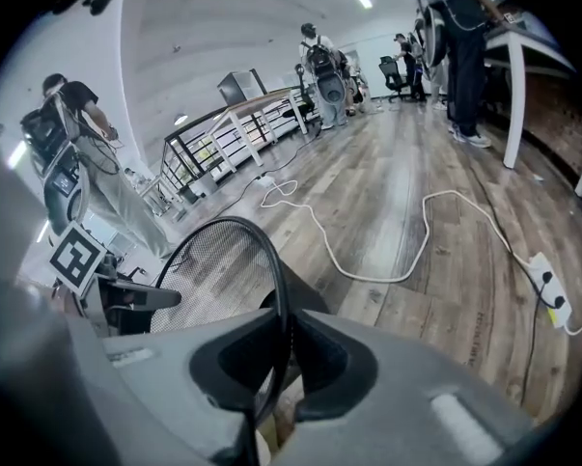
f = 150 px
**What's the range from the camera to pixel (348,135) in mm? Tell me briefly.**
1317mm, roughly.

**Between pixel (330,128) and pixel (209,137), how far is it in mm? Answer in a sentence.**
That's roughly 1784mm.

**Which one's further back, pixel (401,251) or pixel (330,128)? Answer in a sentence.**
I'd go with pixel (330,128).

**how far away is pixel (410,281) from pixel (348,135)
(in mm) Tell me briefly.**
1558mm or so.

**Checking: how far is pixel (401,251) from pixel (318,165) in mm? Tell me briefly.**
Looks like 860mm.

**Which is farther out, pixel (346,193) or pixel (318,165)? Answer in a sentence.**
Pixel (318,165) lies farther out.

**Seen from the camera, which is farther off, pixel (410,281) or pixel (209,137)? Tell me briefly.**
Looks like pixel (209,137).

